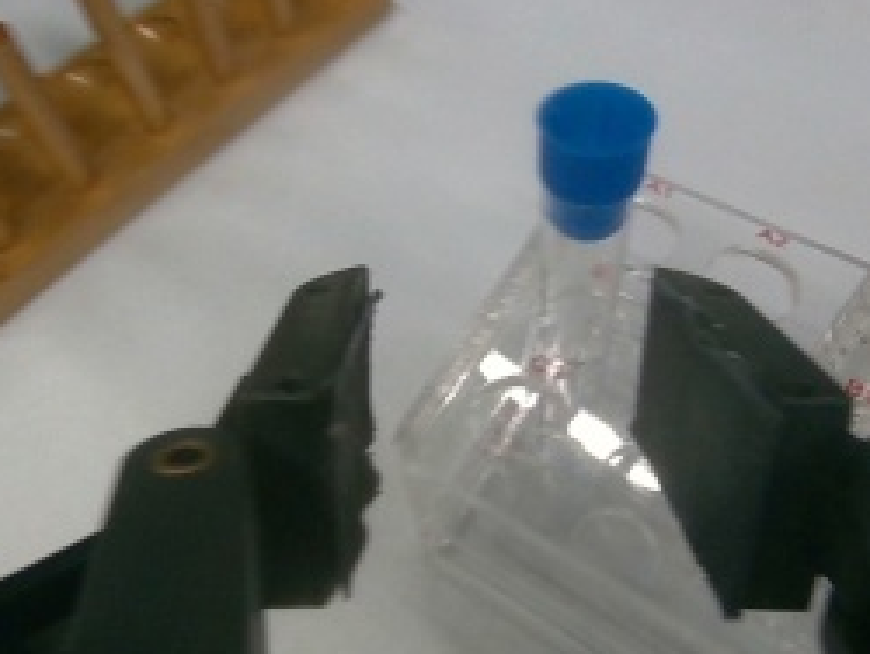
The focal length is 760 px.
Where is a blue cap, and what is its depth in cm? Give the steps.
Position in the image: (596, 116)
Edges: (598, 81), (598, 238)
Apparent size = 238 - 81 = 157 px
True size ≈ 2.3 cm
Depth = focal length · true size / apparent size = 760 · 2.3 / 157 = 11.1 cm
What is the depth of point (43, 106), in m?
0.21
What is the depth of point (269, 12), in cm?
26.5
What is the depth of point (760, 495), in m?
0.07
